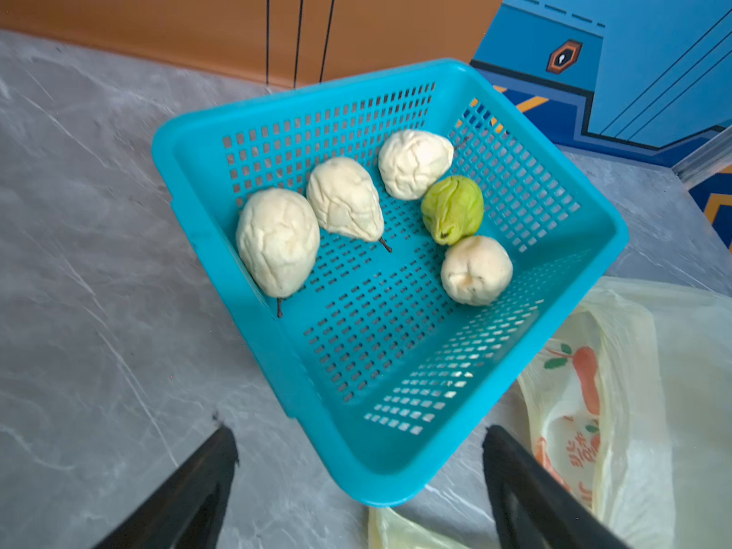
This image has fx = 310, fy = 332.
Q: Find the depth of pixel 720,28. Give it in centimetres.
A: 44.0 cm
Q: ok so pixel 548,170 and pixel 375,41, which one is further away from the camera in this shot
A: pixel 375,41
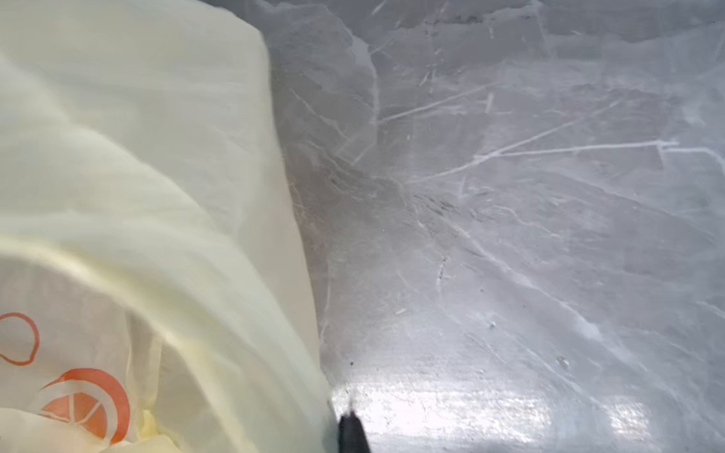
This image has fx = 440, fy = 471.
Q: Find the depth of pixel 332,444. Give it in centimetres.
A: 8.5 cm
